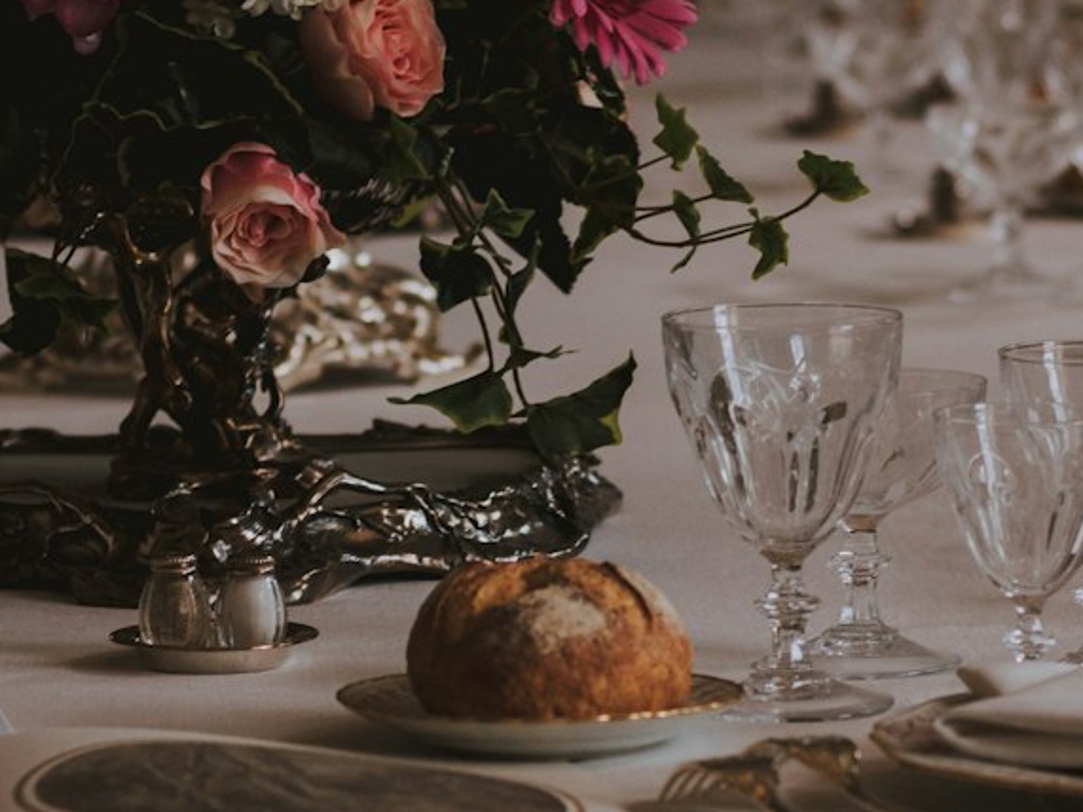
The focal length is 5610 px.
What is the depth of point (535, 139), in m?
2.413
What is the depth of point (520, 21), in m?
2.405
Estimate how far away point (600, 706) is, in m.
2.183
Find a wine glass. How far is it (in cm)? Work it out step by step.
Pixel: (784, 454)
Edge pixels: (774, 304), (801, 721)
Size in pixels = sqrt((801 - 774)**2 + (721 - 304)**2) = 418 px
Actual size ~ 17.0 cm
Depth = focal length * actual size / size in pixels = 5610 * 17.0 / 418 = 228.2 cm
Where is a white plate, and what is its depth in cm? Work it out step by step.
Pixel: (537, 735)
Edge pixels: (344, 706), (734, 710)
Size in pixels = sqrt((734 - 344)**2 + (710 - 706)**2) = 390 px
Actual size ~ 15.1 cm
Depth = focal length * actual size / size in pixels = 5610 * 15.1 / 390 = 217.2 cm
